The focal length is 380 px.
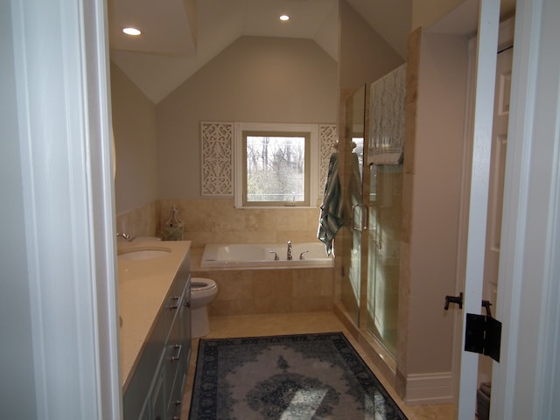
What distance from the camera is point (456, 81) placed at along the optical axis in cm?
211

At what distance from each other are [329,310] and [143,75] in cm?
285

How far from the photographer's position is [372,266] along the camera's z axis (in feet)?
10.0

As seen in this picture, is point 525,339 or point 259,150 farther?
point 259,150

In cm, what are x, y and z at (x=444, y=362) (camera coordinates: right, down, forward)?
(100, 93, 232)

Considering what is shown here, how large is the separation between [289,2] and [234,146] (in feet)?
5.70

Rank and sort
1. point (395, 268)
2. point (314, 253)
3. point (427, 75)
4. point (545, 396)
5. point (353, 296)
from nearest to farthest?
point (545, 396)
point (427, 75)
point (395, 268)
point (353, 296)
point (314, 253)

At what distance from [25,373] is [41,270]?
0.17 meters

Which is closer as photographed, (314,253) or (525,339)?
(525,339)

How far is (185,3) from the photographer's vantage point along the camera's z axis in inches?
74.3

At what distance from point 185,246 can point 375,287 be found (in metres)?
1.49

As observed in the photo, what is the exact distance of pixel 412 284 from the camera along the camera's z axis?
2215 millimetres

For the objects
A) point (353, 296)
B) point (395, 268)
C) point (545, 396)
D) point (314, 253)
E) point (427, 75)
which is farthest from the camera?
point (314, 253)

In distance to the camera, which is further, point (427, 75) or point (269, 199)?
point (269, 199)

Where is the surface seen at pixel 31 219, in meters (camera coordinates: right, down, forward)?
(-0.36, 0.01, 0.55)

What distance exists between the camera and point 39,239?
55cm

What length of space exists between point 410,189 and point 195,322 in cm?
213

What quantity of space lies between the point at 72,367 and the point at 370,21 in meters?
3.71

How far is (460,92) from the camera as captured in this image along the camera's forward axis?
2.12 metres

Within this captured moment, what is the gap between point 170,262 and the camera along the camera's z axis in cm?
215

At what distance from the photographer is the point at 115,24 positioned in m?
2.06

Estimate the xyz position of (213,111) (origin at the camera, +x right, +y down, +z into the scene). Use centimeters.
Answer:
(-82, -120, 468)

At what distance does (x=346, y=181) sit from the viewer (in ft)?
11.8
